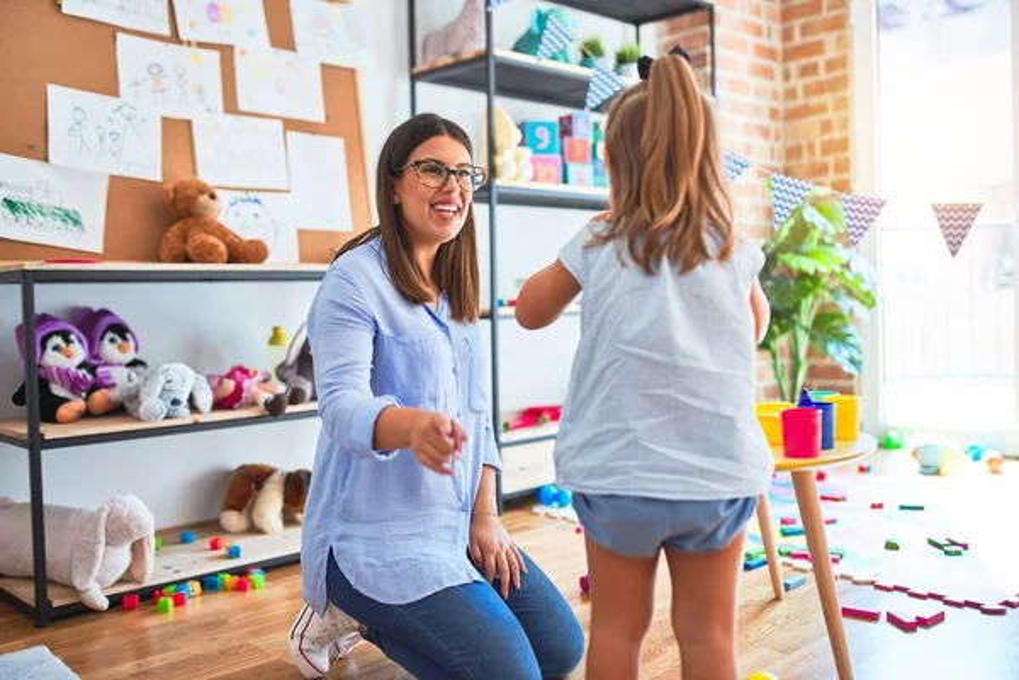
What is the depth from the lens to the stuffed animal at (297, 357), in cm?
303.9
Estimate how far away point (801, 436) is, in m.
1.745
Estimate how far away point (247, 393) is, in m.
2.855
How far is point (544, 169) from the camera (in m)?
3.662
